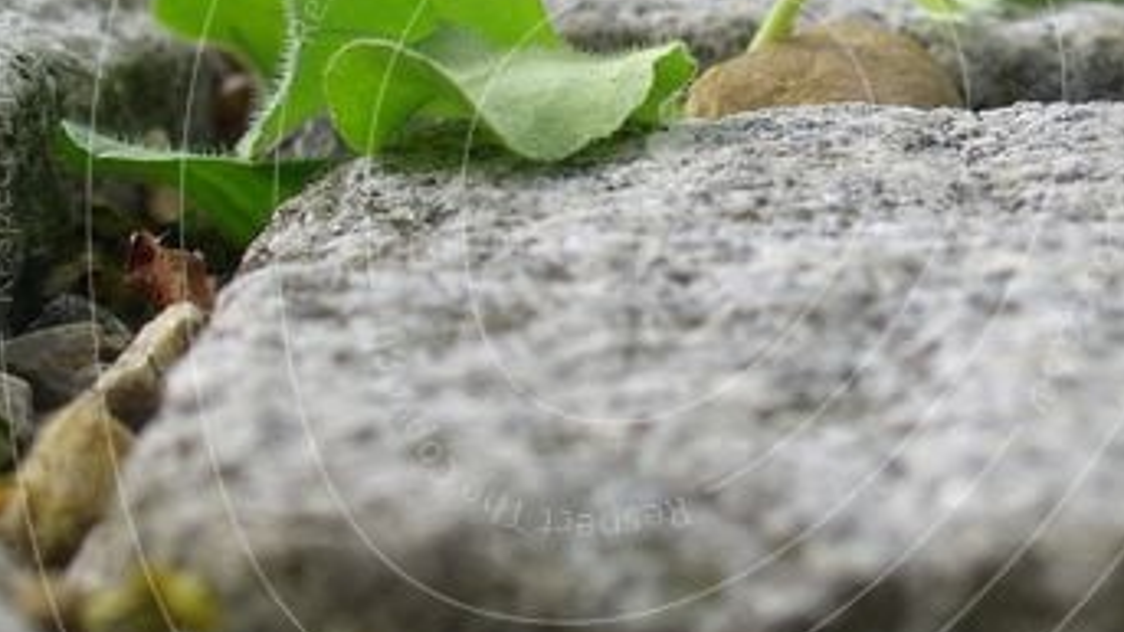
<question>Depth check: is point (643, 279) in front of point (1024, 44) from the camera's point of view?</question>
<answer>yes</answer>
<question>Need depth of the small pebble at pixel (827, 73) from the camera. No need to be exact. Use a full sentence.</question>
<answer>Seen from the camera, the small pebble at pixel (827, 73) lies at a depth of 20 cm.</answer>
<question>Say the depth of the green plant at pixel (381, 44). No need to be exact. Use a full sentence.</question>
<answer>Measured from the camera, the green plant at pixel (381, 44) is 19 cm away.</answer>
